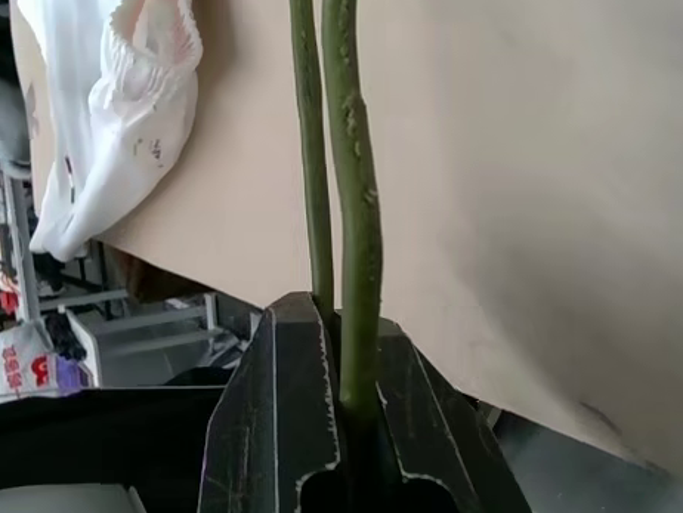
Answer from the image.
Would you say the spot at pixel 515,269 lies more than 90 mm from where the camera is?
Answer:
yep
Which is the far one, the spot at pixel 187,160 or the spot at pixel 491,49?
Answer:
spot at pixel 187,160
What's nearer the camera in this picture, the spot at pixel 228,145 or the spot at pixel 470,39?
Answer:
spot at pixel 470,39
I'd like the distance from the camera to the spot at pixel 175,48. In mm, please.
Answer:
209
